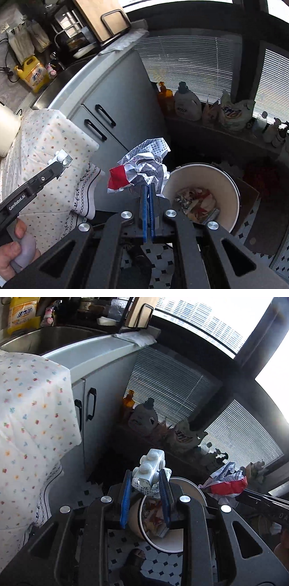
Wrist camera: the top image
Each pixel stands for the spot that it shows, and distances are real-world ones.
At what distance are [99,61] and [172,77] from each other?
0.465m

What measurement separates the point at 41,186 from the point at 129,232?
0.140 metres

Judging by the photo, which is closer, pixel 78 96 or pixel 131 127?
pixel 78 96

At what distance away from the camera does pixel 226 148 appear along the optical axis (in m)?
0.795

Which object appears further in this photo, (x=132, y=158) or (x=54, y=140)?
(x=54, y=140)

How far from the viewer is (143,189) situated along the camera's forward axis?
0.101 meters

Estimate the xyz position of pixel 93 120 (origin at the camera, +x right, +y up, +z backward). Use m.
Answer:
(-0.171, 0.081, -0.435)

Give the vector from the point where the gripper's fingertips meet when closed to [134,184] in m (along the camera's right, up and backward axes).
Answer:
(-0.011, 0.010, 0.014)

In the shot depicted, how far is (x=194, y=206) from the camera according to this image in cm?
47.9

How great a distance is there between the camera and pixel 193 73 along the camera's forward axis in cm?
61.2

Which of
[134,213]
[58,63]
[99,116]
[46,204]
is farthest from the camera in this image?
[58,63]

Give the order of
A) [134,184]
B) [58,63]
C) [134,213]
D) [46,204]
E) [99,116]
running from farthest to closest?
1. [58,63]
2. [99,116]
3. [46,204]
4. [134,184]
5. [134,213]

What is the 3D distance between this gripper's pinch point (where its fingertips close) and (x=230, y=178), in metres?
0.279

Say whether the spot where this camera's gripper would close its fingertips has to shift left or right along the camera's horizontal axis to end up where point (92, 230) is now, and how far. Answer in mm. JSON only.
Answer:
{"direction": "left", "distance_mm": 32}

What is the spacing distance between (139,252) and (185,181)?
790 millimetres

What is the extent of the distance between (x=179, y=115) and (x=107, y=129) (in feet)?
1.609

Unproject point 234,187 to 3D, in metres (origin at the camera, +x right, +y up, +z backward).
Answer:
(0.230, -0.106, -0.279)

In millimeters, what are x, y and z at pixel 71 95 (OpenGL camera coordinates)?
(-203, 139, -322)

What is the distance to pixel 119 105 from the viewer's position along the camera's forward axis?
51.3cm

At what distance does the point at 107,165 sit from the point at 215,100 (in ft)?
2.188

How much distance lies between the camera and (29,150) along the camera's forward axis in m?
0.269

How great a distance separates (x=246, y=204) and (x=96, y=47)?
0.980 metres

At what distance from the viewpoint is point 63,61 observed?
53.9cm

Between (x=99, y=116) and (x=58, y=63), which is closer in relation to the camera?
(x=99, y=116)

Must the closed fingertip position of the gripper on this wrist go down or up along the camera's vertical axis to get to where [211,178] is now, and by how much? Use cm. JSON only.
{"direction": "down", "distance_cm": 5.6}

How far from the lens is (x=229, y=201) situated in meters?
0.313

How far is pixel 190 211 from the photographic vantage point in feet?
1.567
